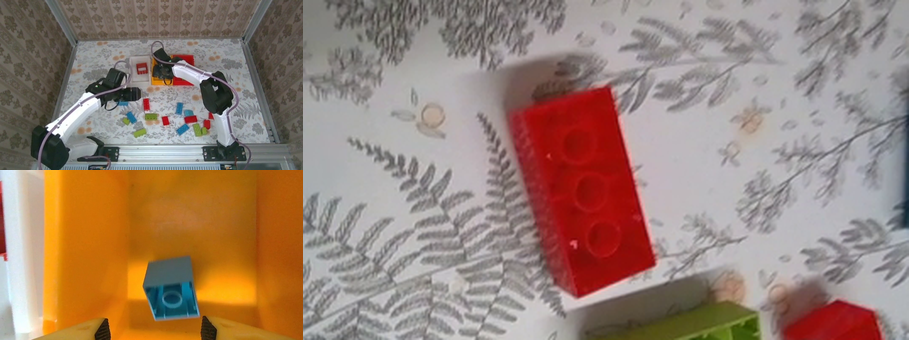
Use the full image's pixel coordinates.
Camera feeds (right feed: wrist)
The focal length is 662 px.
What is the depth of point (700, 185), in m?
0.256
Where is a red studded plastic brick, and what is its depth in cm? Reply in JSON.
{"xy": [579, 188], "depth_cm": 21.6}
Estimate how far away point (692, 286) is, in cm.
25.6
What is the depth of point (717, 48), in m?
0.258
